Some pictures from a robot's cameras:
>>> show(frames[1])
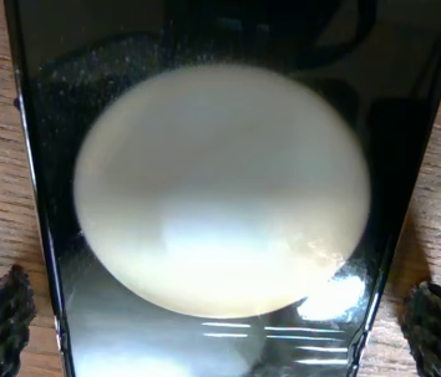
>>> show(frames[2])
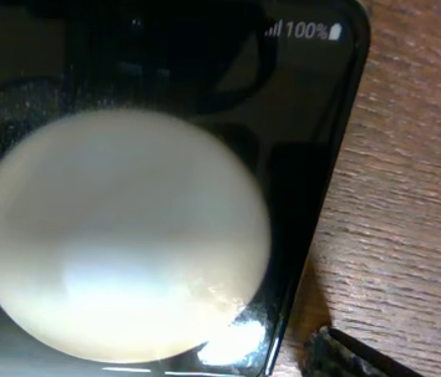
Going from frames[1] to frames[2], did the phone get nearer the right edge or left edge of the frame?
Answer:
Left edge.
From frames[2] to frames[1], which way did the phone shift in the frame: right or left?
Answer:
Right.
